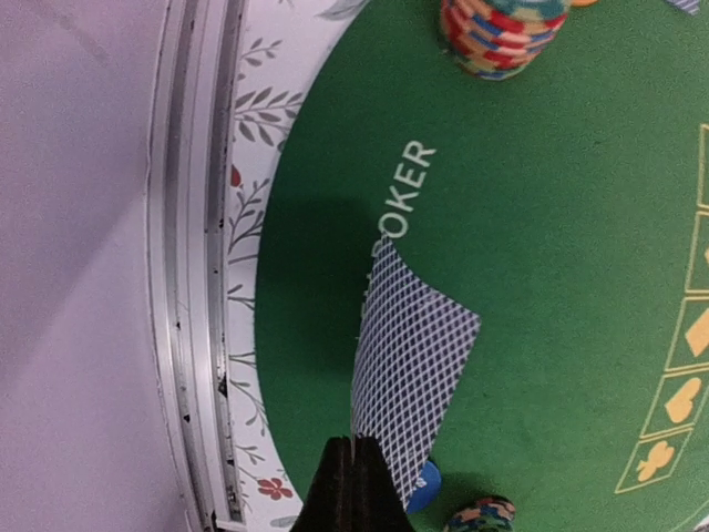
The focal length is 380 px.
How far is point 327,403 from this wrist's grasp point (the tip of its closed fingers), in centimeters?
6.5

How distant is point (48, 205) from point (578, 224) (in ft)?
0.713

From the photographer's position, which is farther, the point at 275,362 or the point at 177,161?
the point at 177,161

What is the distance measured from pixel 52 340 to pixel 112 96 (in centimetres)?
11.4

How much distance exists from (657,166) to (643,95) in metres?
0.033

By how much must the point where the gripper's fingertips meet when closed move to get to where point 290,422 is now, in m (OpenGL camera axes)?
(-0.028, -0.022, -0.066)

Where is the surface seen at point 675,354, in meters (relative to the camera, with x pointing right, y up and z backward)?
(0.178, -0.051, -0.150)

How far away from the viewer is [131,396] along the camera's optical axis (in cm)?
18.6

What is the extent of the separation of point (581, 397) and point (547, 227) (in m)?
0.089

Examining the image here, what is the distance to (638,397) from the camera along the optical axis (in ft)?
0.510

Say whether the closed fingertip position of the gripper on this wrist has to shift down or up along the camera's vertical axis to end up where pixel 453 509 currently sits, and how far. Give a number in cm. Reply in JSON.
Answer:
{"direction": "down", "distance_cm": 8.3}

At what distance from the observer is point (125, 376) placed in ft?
0.594

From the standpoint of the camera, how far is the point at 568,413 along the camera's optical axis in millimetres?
157

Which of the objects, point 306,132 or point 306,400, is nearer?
point 306,132

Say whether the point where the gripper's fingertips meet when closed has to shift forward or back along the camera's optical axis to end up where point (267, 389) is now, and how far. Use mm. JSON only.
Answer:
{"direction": "forward", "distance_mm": 63}

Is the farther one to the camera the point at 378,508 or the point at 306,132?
the point at 306,132

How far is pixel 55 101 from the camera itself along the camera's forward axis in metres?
0.108

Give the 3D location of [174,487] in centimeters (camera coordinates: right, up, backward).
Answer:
(-13.5, -17.2, -23.1)

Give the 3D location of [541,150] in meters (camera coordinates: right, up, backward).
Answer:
(0.076, 0.044, -0.133)

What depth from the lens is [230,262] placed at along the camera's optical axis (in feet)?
0.484

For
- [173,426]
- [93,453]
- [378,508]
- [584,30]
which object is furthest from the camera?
[173,426]

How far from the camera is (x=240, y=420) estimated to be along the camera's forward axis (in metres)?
0.163

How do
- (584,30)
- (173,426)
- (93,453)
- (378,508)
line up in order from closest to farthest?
(378,508) < (584,30) < (93,453) < (173,426)

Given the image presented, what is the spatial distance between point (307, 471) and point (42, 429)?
0.125m

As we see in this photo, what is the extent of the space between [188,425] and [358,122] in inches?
8.65

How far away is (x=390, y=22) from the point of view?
125 mm

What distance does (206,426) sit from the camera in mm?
188
